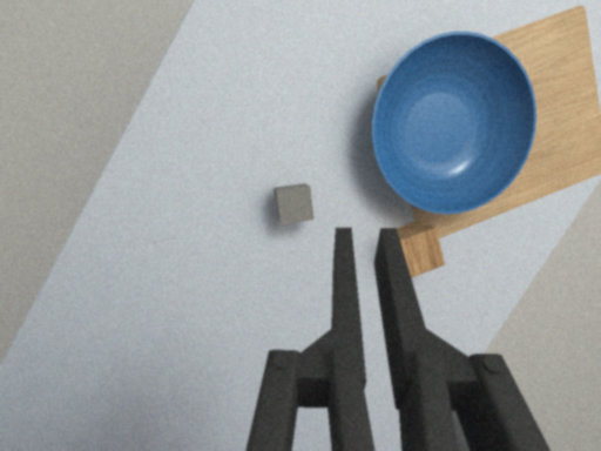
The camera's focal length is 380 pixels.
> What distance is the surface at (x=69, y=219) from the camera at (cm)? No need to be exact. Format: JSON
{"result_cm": 99}
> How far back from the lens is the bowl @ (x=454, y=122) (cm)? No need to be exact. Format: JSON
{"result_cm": 44}
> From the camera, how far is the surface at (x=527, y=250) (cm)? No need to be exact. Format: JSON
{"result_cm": 50}
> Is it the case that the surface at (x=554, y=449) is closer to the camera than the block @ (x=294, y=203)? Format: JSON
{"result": false}
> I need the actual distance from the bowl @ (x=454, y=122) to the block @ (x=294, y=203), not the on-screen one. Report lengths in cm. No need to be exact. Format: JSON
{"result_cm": 21}
